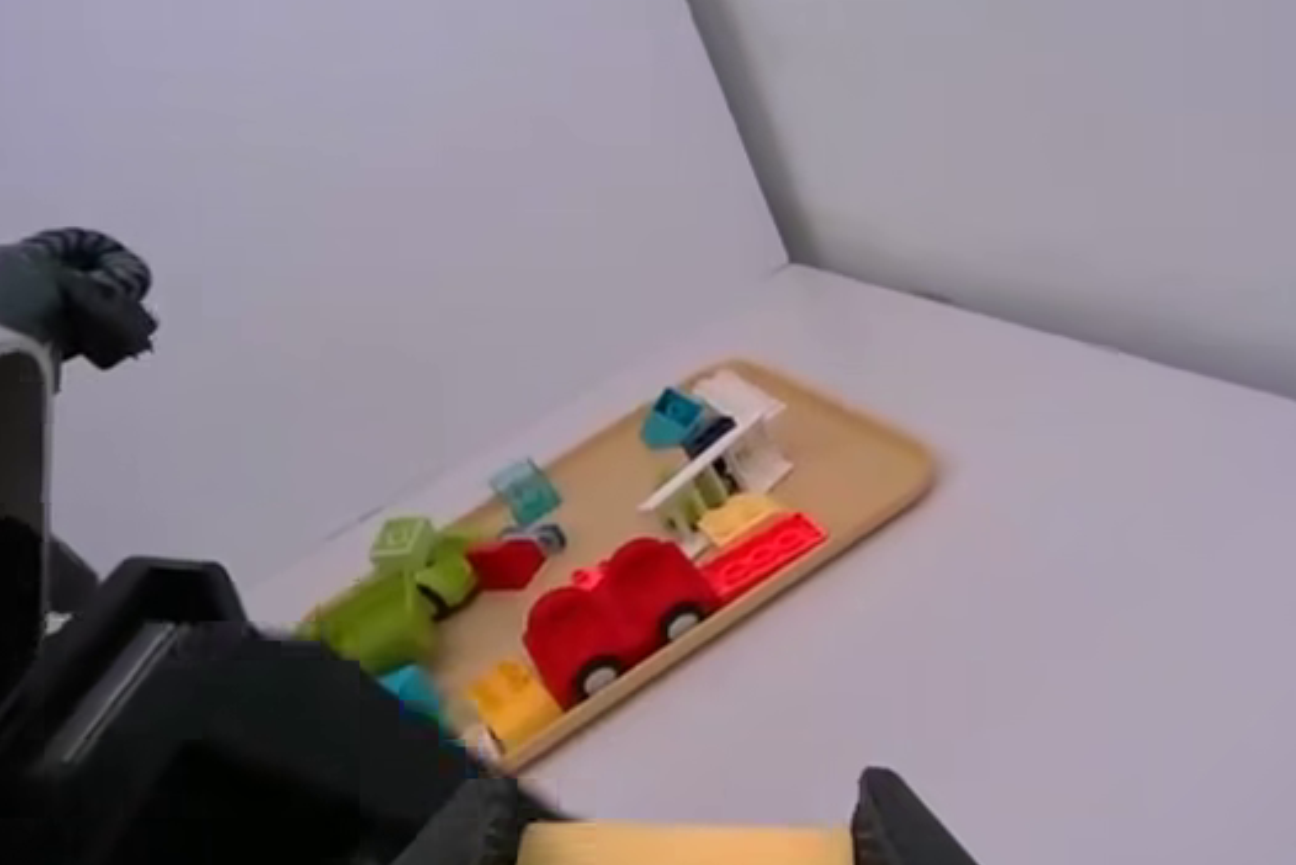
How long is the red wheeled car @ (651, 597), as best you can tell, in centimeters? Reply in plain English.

Based on the photo, the length of the red wheeled car @ (651, 597) is estimated at 9.3 cm.

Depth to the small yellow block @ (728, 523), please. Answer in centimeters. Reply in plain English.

In camera coordinates, the small yellow block @ (728, 523) has a depth of 52.3 cm.

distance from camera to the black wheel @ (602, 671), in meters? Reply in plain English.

The camera sees the black wheel @ (602, 671) at a depth of 0.471 m.

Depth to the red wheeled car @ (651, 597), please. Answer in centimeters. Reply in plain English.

The distance between the lens and the red wheeled car @ (651, 597) is 48.3 cm.

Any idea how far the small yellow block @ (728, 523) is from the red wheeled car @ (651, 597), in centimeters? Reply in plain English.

The distance from the small yellow block @ (728, 523) to the red wheeled car @ (651, 597) is 6.6 cm.

